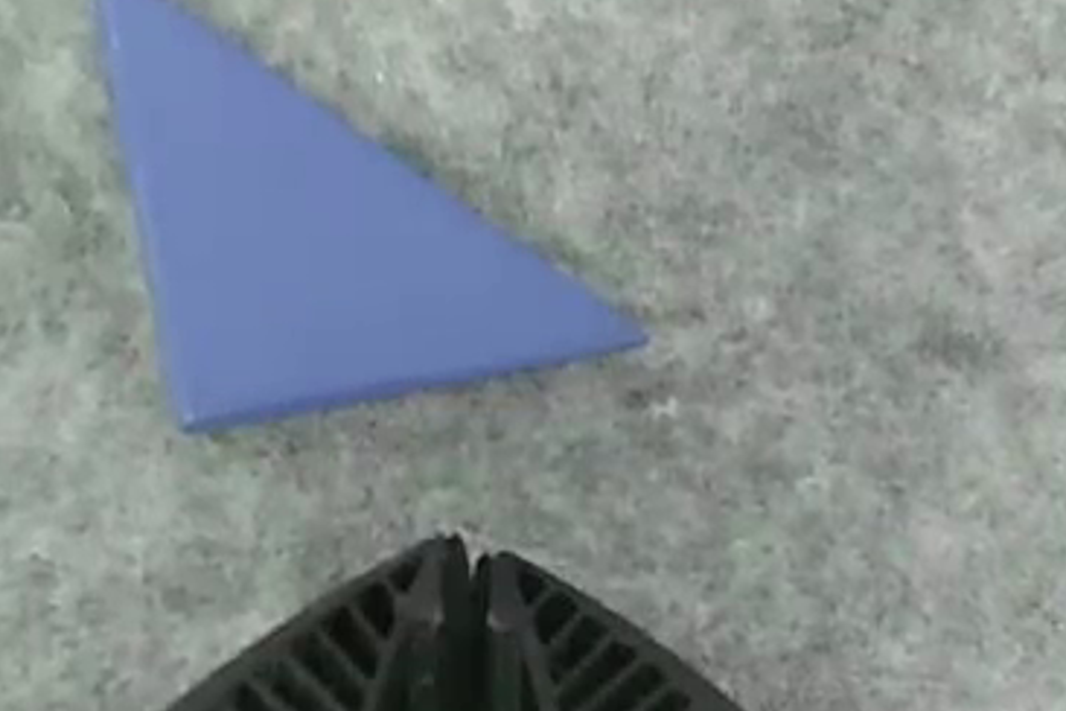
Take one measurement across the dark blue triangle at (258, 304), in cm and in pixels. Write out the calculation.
Physical size: about 3.2 cm
Endpoints: (181, 417), (371, 141)
Apparent size = sqrt((371 - 181)^2 + (417 - 141)^2) = 335 px
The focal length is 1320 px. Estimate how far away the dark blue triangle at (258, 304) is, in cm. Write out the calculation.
Distance from the camera = focal length * physical size / apparent size = 1320 * 3.2 / 335 = 12.6 cm
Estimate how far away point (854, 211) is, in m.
0.148
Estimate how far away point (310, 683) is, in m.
0.106
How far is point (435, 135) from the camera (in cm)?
14.1
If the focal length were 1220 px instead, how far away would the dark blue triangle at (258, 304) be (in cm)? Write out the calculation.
Distance from the camera = focal length * physical size / apparent size = 1220 * 3.2 / 335 = 11.7 cm
